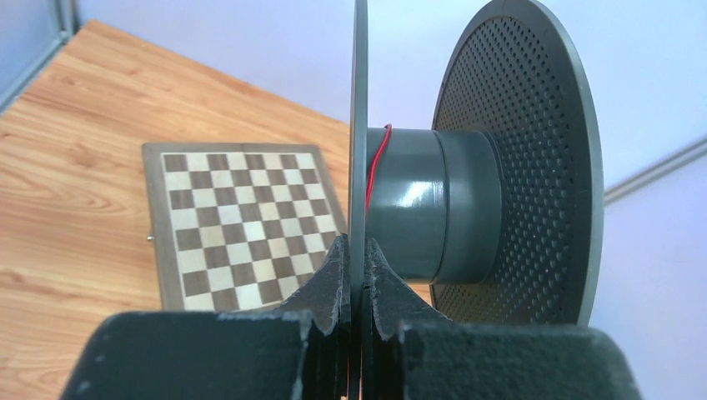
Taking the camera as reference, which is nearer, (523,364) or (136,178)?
(523,364)

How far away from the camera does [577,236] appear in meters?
0.10

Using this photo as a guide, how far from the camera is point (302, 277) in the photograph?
1.721ft

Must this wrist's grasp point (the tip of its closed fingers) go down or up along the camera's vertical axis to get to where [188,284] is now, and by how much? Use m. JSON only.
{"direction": "down", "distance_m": 0.084}

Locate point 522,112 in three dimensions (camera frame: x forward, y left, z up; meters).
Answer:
(0.135, -0.061, 0.034)

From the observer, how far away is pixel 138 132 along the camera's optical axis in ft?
1.79

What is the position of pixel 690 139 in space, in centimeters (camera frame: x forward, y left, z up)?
(78.1, -72.5, 14.0)

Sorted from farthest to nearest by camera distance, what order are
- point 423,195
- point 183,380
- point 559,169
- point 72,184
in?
1. point 72,184
2. point 423,195
3. point 559,169
4. point 183,380

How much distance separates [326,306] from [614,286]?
999 mm

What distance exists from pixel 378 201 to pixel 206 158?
47.4 cm

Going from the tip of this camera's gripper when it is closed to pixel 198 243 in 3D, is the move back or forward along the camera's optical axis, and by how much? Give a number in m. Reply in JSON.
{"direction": "forward", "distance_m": 0.330}

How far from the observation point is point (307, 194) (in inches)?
23.78

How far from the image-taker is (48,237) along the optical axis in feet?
1.39

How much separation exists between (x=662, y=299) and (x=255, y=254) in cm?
83.8

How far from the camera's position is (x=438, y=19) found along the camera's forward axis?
1.947ft

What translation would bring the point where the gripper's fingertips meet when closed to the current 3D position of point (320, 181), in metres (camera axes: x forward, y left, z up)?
(0.484, 0.068, 0.056)

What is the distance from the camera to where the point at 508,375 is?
0.104 ft

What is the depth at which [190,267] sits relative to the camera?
18.08 inches

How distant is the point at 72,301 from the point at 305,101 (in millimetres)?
510

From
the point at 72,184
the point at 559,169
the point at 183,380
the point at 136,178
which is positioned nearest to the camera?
the point at 183,380

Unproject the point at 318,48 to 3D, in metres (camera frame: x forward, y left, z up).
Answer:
(0.643, 0.075, 0.277)

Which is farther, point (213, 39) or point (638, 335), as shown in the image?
point (638, 335)

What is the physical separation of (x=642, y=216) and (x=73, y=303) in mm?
1088

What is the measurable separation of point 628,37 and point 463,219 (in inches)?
26.71

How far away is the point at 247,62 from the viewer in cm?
67.1

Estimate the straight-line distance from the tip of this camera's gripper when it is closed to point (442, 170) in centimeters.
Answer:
4.9

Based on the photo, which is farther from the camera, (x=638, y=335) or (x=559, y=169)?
(x=638, y=335)
